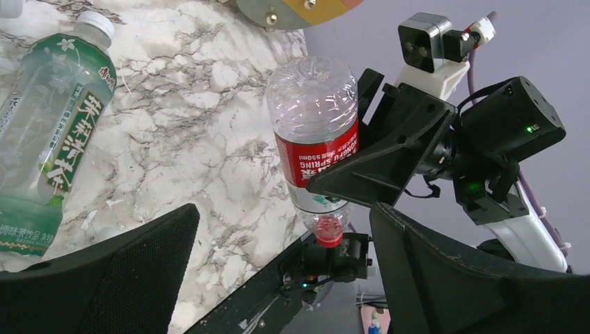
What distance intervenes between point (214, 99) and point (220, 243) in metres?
0.220

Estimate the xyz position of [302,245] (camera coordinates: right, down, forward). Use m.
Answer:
(0.010, 0.159, 0.644)

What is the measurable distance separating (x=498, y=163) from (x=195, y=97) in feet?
1.272

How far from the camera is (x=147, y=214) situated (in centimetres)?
34.5

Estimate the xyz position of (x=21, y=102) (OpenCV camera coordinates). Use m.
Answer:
(-0.198, -0.049, 0.214)

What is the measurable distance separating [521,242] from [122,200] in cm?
49.0

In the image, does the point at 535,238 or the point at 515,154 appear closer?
the point at 515,154

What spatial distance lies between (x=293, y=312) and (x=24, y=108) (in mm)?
521

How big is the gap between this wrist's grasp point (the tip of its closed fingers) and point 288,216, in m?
0.481

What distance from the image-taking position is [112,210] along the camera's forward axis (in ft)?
1.018

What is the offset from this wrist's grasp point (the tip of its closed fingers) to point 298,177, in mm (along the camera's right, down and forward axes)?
(8, -13, 93)

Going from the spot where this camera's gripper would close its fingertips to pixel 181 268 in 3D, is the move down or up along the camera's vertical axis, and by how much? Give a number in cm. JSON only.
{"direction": "down", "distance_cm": 2.3}

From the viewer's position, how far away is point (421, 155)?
0.792ft

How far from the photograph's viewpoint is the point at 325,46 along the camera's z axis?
851mm

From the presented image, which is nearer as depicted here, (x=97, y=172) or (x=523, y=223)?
(x=97, y=172)

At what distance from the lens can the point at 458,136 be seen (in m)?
0.302

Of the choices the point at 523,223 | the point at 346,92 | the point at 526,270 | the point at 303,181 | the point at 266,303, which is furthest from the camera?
the point at 266,303

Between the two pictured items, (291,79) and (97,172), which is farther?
(97,172)

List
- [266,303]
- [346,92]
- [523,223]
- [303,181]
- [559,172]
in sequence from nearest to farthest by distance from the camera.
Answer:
1. [346,92]
2. [303,181]
3. [523,223]
4. [266,303]
5. [559,172]

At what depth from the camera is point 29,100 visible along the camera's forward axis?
21.7cm

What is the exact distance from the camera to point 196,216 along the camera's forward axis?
0.150 m

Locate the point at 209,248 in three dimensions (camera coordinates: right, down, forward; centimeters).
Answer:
(-12.3, 10.8, 42.3)

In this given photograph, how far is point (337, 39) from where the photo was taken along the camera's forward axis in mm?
835

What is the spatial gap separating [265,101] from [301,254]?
0.322m

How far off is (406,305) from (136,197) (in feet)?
1.050

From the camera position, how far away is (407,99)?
0.877 feet

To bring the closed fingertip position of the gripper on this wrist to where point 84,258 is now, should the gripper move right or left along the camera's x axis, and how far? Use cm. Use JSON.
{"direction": "left", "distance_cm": 5.0}
